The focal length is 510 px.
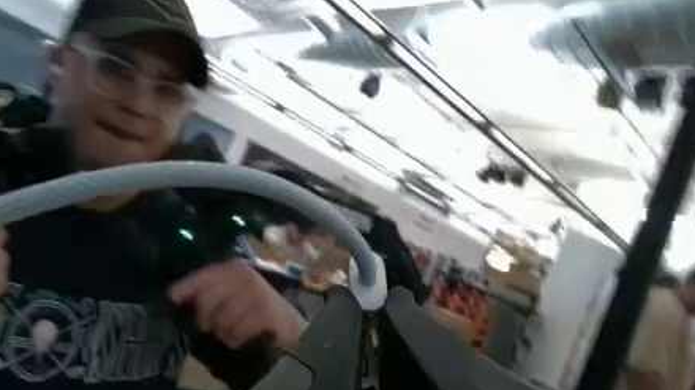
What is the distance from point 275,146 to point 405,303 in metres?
4.354

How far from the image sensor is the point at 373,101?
169.52 inches

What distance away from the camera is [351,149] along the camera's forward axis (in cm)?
450.6

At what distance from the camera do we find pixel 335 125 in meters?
4.434

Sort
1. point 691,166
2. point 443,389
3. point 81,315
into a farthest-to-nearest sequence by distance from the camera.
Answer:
point 691,166 → point 81,315 → point 443,389

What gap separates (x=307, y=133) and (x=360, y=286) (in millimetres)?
4390

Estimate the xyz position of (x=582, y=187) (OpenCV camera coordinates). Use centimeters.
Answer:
(196.0, -6.1, 440.3)

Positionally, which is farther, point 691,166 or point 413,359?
point 691,166

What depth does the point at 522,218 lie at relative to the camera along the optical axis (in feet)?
14.949

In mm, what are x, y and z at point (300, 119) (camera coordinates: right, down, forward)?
(-405, -643, 4408)

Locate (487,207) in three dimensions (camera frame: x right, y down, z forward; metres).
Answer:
(1.216, 0.116, 4.558)

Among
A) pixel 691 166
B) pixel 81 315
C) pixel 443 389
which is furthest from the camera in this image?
pixel 691 166

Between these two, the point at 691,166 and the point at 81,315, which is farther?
the point at 691,166

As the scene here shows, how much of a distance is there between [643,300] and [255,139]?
12.845ft

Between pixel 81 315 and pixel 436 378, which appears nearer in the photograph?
pixel 436 378

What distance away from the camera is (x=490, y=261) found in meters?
4.606

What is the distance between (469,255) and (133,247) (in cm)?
428.3

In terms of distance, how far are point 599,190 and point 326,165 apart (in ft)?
7.561

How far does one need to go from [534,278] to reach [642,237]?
13.414 feet

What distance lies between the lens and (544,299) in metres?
4.443

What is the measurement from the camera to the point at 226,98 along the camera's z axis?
425.6 centimetres

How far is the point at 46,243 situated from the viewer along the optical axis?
51.8 cm

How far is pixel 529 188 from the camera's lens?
4530 mm
